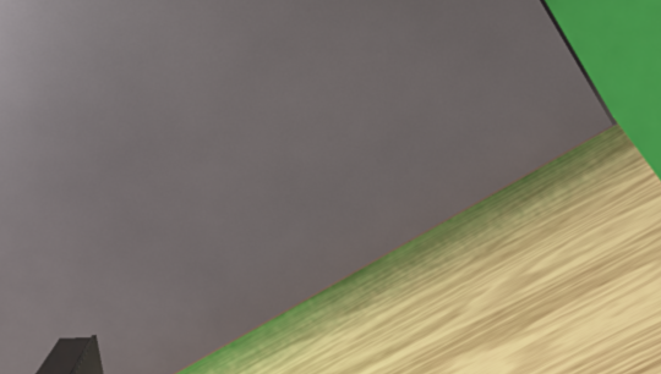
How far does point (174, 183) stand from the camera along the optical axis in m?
0.363

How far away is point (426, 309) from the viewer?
525 millimetres

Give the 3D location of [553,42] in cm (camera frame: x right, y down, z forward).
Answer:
(9.2, -5.9, 32.3)

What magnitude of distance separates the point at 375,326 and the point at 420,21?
0.910 ft

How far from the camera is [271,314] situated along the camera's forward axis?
1.278 ft

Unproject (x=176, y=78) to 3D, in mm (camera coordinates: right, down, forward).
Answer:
(-65, -46, 342)

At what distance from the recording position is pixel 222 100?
0.345 m

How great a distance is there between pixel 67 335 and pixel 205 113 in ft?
0.455

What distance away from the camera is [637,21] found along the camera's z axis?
3.010ft

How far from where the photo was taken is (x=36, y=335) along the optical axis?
15.90 inches

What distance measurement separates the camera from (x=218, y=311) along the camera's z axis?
0.391 meters

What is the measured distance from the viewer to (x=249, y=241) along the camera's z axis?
14.69 inches

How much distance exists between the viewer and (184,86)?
34.3cm

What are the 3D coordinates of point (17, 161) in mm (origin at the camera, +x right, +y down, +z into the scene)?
(-138, -11, 364)
